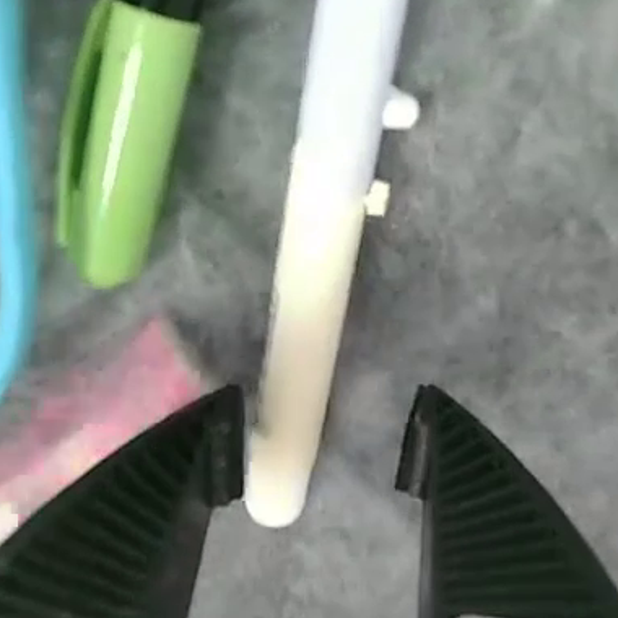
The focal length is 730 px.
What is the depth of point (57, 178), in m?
0.115
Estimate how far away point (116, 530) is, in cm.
9.5
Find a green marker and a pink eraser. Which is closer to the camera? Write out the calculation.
Green marker: pixel (135, 64), depth ≈ 9.7 cm
Pink eraser: pixel (85, 415), depth ≈ 12.5 cm
Comparison: 9.7 < 12.5
Closer: green marker
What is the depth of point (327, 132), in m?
0.103
